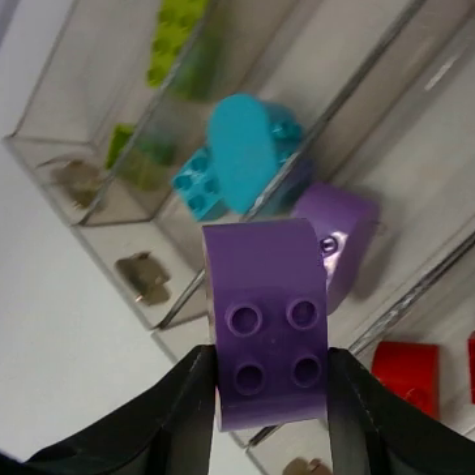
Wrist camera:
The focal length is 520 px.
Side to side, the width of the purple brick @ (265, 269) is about 1.2 in.
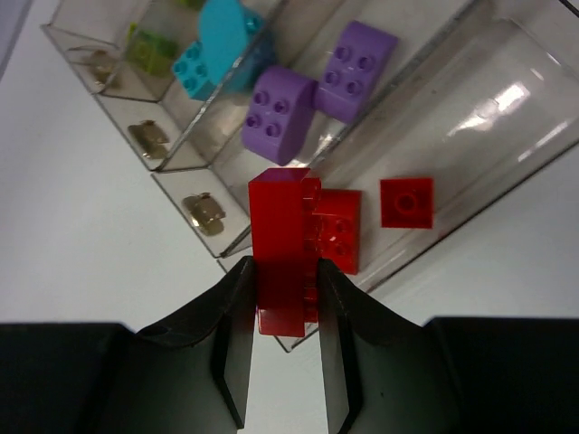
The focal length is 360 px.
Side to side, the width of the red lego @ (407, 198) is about 1.2 in.
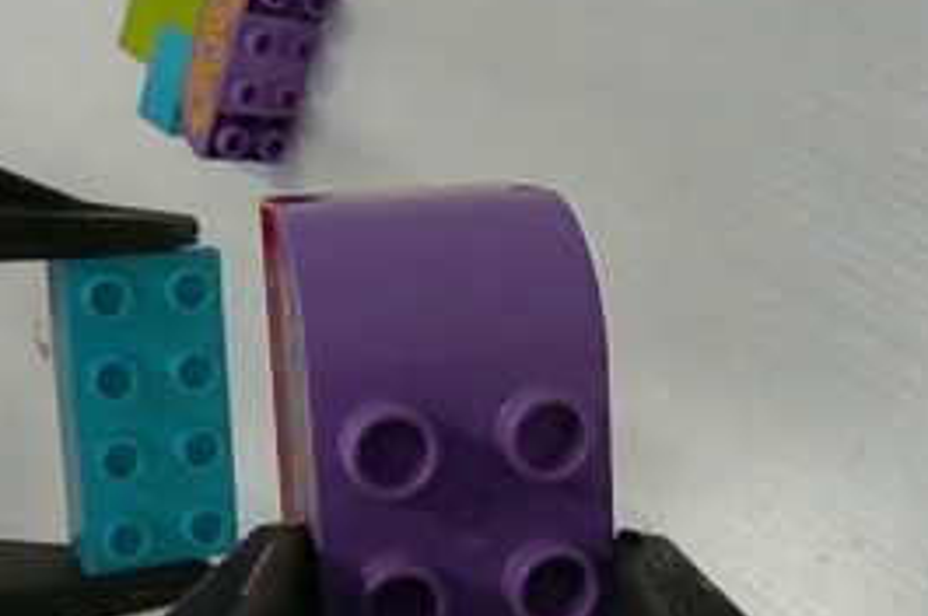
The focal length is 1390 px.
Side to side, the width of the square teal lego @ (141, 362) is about 1.3 in.
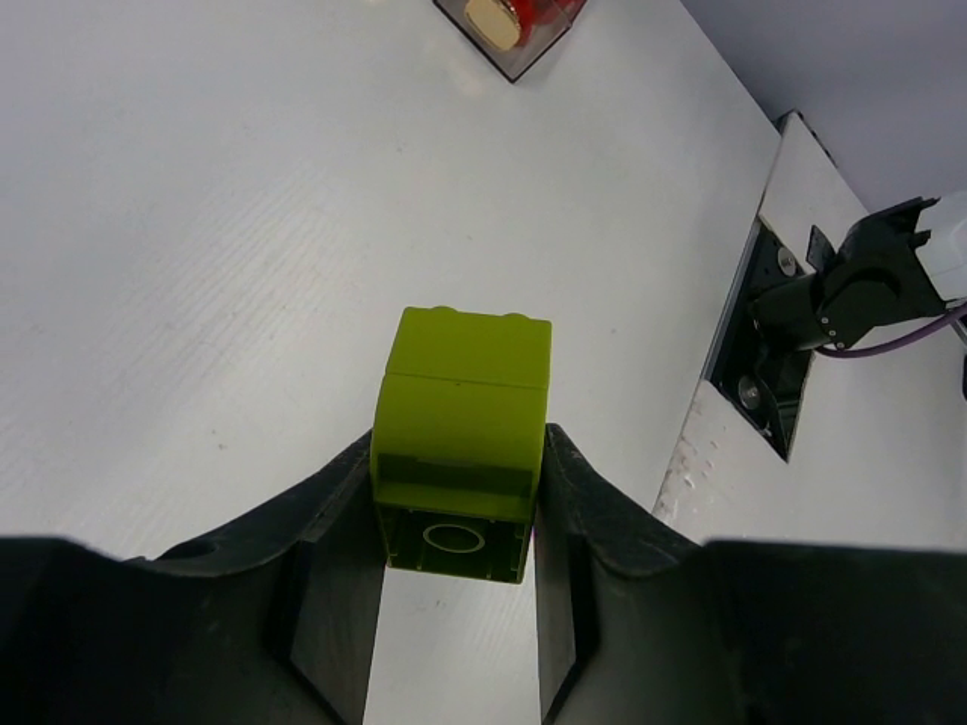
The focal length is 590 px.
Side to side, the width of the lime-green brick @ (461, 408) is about 1.2 in.
